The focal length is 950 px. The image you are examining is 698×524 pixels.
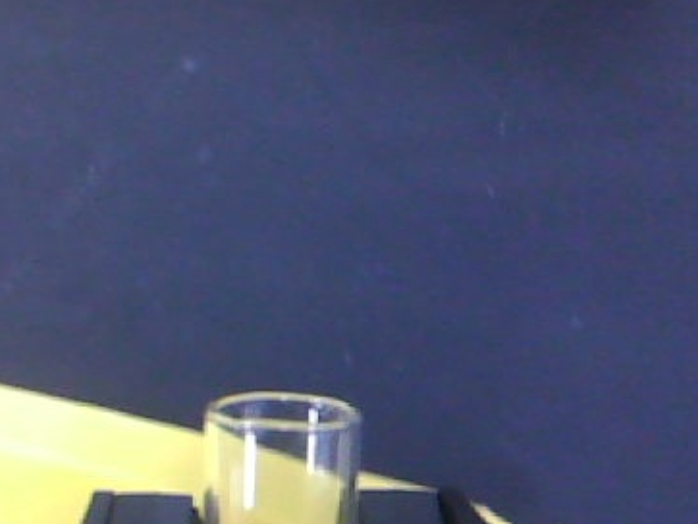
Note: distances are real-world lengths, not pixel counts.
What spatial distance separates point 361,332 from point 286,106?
0.082 meters

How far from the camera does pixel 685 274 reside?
0.243m

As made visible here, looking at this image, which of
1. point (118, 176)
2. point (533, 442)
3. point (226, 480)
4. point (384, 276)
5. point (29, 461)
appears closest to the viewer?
point (226, 480)

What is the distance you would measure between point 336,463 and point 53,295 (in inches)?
6.46

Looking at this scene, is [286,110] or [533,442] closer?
[533,442]

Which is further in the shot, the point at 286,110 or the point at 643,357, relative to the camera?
the point at 286,110

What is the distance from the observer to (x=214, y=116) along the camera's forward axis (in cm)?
28.7

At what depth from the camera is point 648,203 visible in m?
0.256

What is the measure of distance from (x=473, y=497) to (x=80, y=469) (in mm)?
87

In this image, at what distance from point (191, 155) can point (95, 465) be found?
114 mm

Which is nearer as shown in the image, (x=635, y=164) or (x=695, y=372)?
(x=695, y=372)

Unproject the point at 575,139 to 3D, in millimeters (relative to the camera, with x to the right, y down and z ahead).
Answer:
(62, -33, 270)

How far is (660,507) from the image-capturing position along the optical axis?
0.210 meters

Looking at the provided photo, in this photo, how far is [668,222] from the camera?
0.253 metres

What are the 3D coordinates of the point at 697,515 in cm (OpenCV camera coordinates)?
(7.4, 5.4, 20.9)

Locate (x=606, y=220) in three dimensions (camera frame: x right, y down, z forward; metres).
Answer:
(0.066, -0.011, 0.254)

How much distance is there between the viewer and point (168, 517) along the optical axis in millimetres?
110

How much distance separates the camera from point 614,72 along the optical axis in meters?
0.284

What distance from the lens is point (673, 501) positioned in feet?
0.691

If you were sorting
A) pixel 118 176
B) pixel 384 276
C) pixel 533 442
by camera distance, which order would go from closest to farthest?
pixel 533 442 → pixel 384 276 → pixel 118 176

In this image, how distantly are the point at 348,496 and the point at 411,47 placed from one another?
0.689 ft

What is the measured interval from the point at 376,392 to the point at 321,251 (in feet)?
0.147

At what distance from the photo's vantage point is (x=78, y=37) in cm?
31.3
